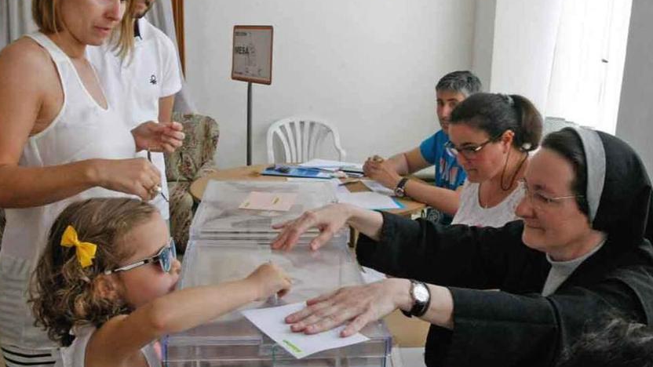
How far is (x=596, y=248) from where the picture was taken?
3.86ft

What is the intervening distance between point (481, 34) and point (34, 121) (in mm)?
3566

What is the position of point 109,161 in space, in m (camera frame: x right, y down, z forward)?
(-0.41, -0.04, 1.16)

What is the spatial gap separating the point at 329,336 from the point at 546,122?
272 centimetres

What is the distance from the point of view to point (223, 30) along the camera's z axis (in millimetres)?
4370

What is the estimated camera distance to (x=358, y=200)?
251 cm

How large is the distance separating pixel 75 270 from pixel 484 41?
362 cm

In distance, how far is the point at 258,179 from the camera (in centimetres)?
288

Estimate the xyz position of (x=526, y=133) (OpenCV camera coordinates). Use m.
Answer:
(0.68, -0.17, 2.06)

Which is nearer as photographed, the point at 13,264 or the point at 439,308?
the point at 439,308

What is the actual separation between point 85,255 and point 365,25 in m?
3.67

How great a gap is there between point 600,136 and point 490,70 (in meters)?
2.97

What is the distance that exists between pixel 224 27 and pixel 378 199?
93.6 inches

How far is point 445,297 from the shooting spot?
40.7 inches

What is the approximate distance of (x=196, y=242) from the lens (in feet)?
4.06

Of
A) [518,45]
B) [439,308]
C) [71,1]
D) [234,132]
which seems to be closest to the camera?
[439,308]

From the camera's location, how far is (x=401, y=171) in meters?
3.13

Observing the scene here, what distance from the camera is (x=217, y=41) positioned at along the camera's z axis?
4.39 metres

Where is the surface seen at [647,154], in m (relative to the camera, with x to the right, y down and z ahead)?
(0.90, -0.08, 1.71)

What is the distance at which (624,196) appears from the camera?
1.10 metres

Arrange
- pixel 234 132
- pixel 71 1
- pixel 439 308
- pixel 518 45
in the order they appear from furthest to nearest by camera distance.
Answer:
pixel 234 132
pixel 518 45
pixel 71 1
pixel 439 308

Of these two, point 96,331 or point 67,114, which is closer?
point 96,331

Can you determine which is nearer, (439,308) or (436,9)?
(439,308)
